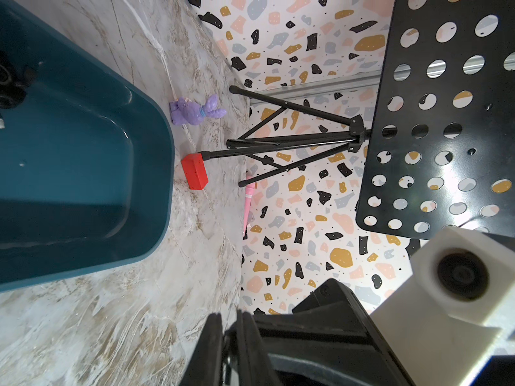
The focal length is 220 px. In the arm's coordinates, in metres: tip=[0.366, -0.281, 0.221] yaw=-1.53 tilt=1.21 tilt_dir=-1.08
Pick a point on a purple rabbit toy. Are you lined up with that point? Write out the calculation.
Purple rabbit toy: pixel (188, 111)
Going straight down, the gripper lands at: (44, 276)
Error right in the picture ~ 0.203 m
Error up in the picture ~ 0.169 m
Picture right, in the arm's axes = (cos(yaw), sin(yaw)) = (cos(-1.53), sin(-1.53)) = (0.041, -0.999)
Picture up, in the arm's axes = (-sin(yaw), cos(yaw)) = (0.999, 0.041)
Move = error right * picture right + error up * picture up = 0.203 * (0.041, -0.999) + 0.169 * (0.999, 0.041) = (0.177, -0.196) m
Target = tip + move = (0.366, -0.281) + (0.177, -0.196) = (0.543, -0.477) m
Length of the move = sqrt(0.177**2 + (-0.196)**2) = 0.264 m
Lined up (within 0.02 m)? 0.264 >= 0.02, so no
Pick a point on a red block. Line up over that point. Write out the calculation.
Red block: pixel (192, 164)
Going straight down, the gripper lands at: (44, 276)
Error right in the picture ~ 0.239 m
Error up in the picture ~ 0.097 m
Picture right, in the arm's axes = (cos(yaw), sin(yaw)) = (cos(-1.53), sin(-1.53)) = (0.041, -0.999)
Picture up, in the arm's axes = (-sin(yaw), cos(yaw)) = (0.999, 0.041)
Move = error right * picture right + error up * picture up = 0.239 * (0.041, -0.999) + 0.097 * (0.999, 0.041) = (0.107, -0.235) m
Target = tip + move = (0.366, -0.281) + (0.107, -0.235) = (0.473, -0.516) m
Length of the move = sqrt(0.107**2 + (-0.235)**2) = 0.258 m
Lined up to begin with (within 0.02 m)? 0.258 >= 0.02, so no
